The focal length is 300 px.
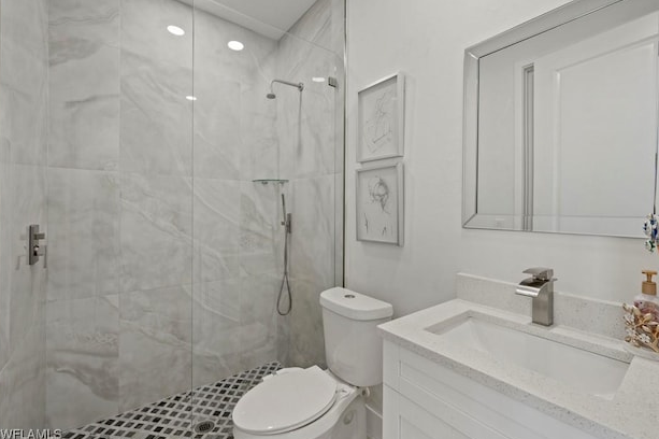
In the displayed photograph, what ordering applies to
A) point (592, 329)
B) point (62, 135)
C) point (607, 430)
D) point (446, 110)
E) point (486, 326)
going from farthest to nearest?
point (62, 135) → point (446, 110) → point (486, 326) → point (592, 329) → point (607, 430)

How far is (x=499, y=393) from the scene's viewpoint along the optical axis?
668 millimetres

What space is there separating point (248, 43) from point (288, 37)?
244 mm

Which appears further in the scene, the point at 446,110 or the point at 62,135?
the point at 62,135

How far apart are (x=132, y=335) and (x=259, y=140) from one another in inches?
55.6

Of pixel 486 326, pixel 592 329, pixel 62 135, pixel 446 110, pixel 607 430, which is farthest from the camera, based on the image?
pixel 62 135

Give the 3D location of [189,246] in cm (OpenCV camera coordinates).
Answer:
(-90, 17, 196)

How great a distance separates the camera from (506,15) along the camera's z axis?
1.11m

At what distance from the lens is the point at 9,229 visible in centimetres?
106

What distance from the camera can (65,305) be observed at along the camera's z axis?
5.56 feet

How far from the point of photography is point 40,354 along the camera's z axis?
5.07ft

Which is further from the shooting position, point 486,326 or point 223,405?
point 223,405

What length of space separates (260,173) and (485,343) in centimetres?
130

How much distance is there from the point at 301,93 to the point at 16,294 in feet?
5.02

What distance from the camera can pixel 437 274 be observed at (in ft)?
4.39

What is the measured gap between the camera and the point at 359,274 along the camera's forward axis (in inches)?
68.8

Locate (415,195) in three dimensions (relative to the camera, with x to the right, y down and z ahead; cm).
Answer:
(40, -11, 142)

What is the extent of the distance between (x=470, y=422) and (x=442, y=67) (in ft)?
4.23

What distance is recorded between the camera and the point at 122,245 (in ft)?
6.01

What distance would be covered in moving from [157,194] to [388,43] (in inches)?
63.6

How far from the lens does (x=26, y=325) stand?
1.29 metres

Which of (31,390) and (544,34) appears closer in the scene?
(544,34)

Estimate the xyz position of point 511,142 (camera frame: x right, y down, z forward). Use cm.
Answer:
(67, -28, 111)
